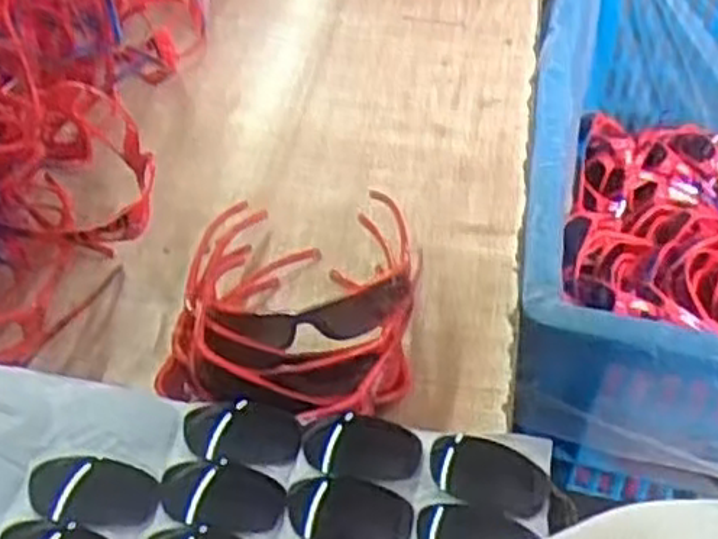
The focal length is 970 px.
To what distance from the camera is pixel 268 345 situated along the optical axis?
54.6 cm

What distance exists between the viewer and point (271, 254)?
2.155 feet

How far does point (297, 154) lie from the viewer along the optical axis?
72.3 centimetres

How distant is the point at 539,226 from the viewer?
2.231 ft

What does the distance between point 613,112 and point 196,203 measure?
717 mm

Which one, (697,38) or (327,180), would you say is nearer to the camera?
(327,180)

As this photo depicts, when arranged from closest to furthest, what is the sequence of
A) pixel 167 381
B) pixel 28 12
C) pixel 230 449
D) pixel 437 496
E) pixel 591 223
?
1. pixel 437 496
2. pixel 230 449
3. pixel 167 381
4. pixel 28 12
5. pixel 591 223

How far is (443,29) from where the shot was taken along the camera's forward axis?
854mm

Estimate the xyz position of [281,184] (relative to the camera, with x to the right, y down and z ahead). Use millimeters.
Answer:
(-56, -61, 696)

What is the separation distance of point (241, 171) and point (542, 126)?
24.2 cm

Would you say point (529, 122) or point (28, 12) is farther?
point (529, 122)

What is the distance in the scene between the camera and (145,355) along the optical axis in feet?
1.95

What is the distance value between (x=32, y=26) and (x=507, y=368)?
15.73 inches

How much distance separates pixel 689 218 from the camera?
3.564ft

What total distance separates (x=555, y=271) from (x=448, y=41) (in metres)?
0.29

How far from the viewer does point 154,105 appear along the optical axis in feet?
2.45

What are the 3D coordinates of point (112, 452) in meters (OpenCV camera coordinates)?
(-0.111, 0.083, 0.439)

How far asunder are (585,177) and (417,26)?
38.8cm

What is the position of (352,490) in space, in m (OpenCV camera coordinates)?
(-0.003, 0.101, 0.445)

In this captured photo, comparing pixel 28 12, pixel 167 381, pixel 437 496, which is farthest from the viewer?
pixel 28 12

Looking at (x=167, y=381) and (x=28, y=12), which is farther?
(x=28, y=12)

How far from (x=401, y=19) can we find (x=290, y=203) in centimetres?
25.8

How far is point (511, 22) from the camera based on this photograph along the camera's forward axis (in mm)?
864
